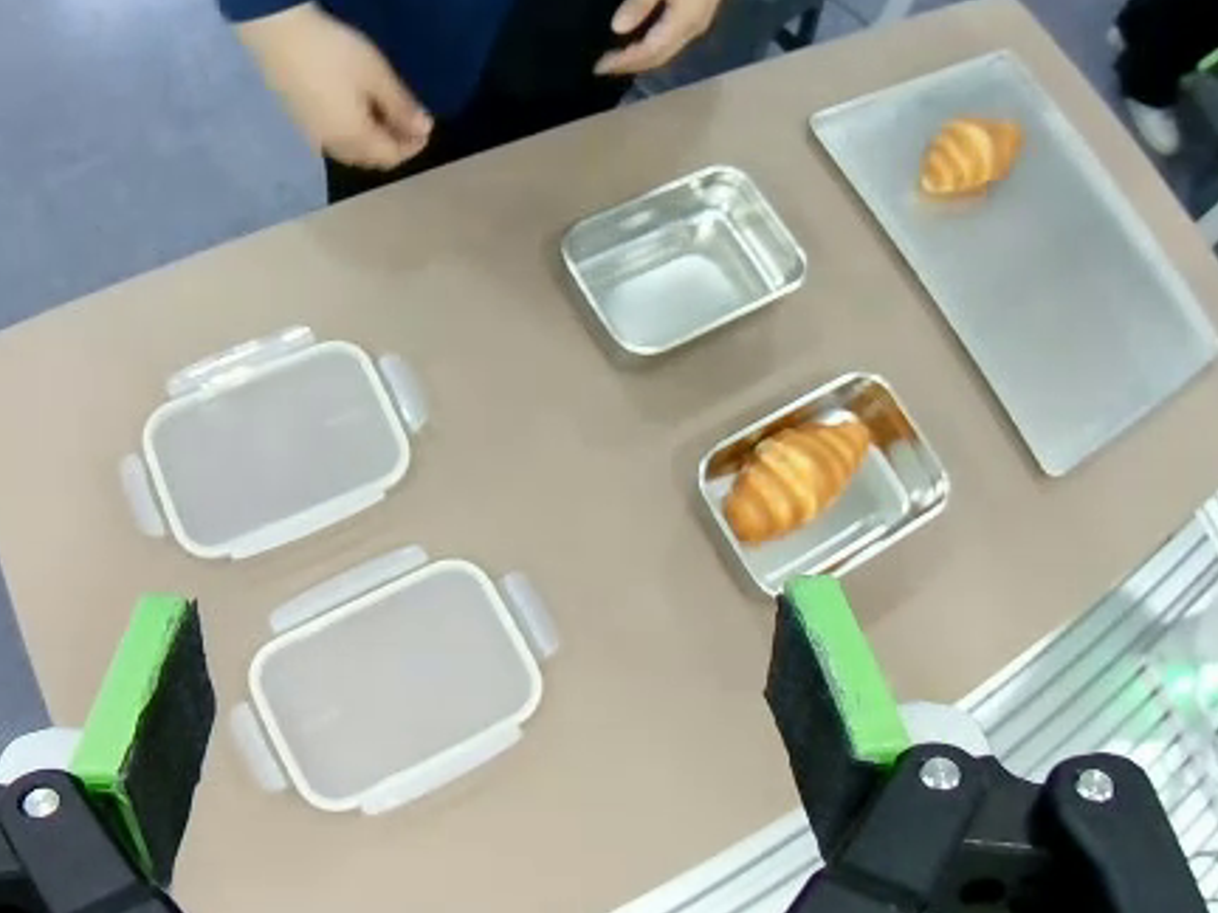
### Jaw opening for the bread at <807, 463>?
I'd estimate 66 mm.

### Is the bread at <807, 463> nearer to the camera than the tray at <1044, 271>, or the other way round?
It's the bread.

### Quick check: how far is the tray at <1044, 271> from the bread at <807, 463>?
I'd say 375 mm.

